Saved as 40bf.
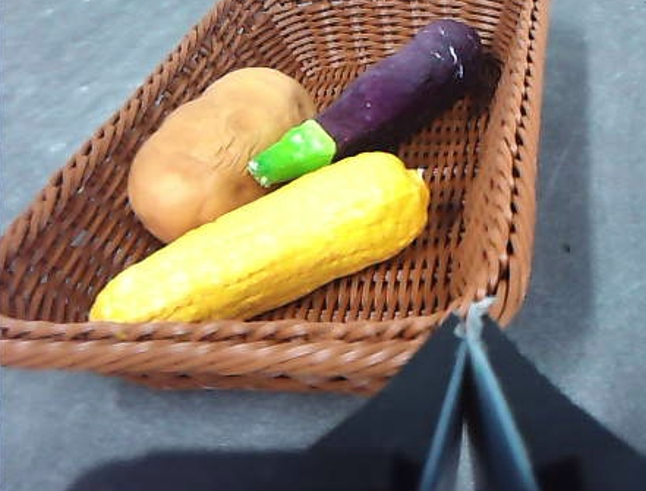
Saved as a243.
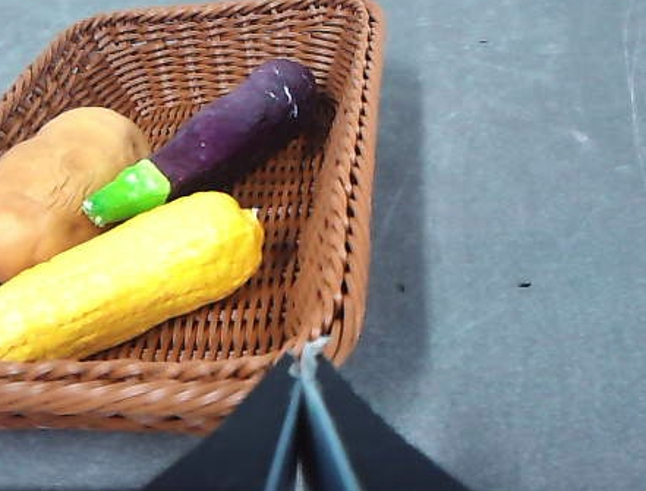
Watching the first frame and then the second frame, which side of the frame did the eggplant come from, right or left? Right
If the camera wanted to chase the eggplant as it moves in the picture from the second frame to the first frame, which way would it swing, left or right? Right
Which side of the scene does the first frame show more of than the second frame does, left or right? Left
